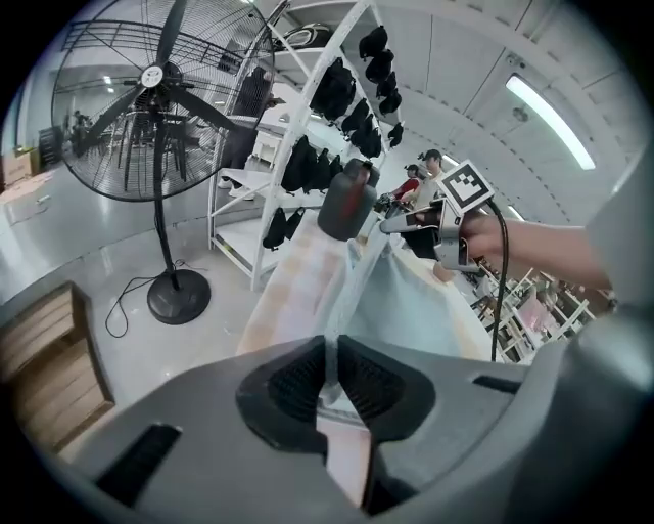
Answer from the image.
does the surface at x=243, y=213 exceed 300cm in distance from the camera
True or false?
false

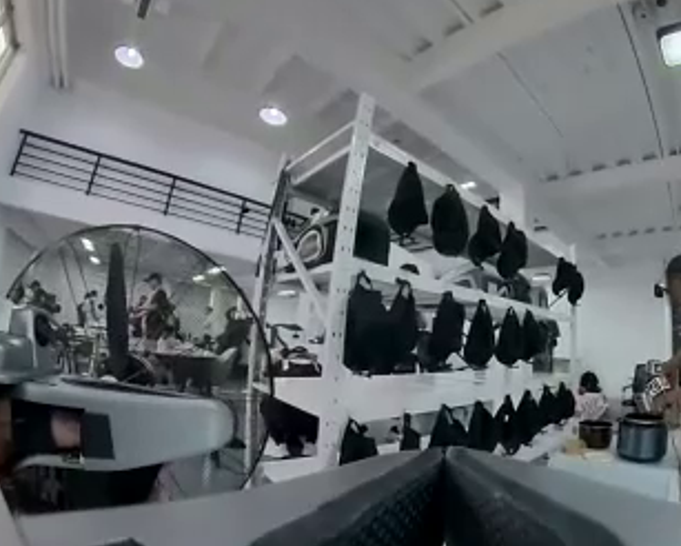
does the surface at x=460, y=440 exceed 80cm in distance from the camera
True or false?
true

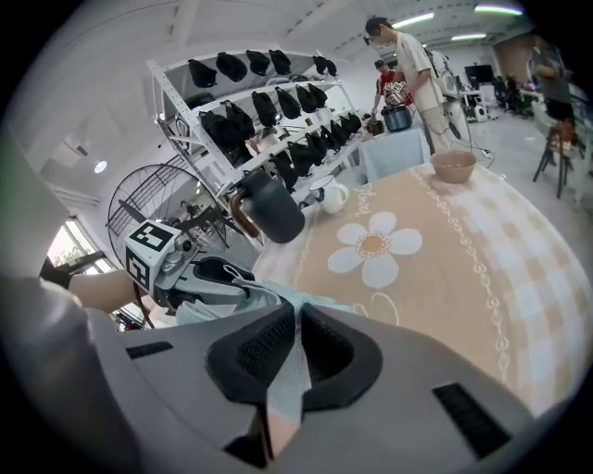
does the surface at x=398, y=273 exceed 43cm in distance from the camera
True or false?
false

